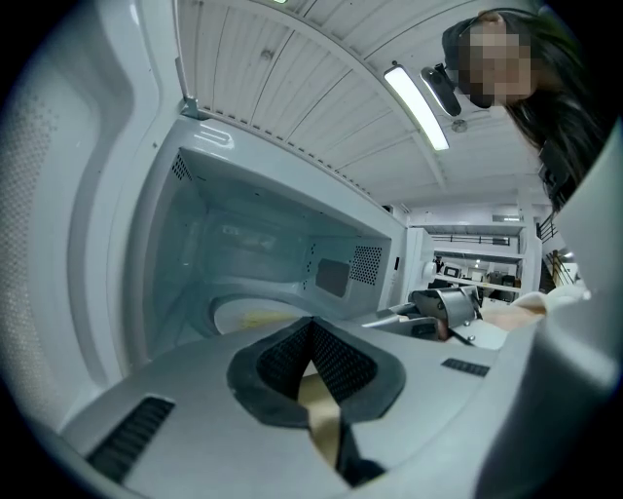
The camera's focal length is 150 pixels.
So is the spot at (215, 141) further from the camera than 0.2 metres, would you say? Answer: no
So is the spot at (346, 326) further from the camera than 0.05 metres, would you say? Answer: yes
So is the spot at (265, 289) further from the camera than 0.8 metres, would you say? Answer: no
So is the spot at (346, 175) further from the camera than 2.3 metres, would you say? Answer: yes
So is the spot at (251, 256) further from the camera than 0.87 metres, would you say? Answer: no
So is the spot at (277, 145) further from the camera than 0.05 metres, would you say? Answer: yes
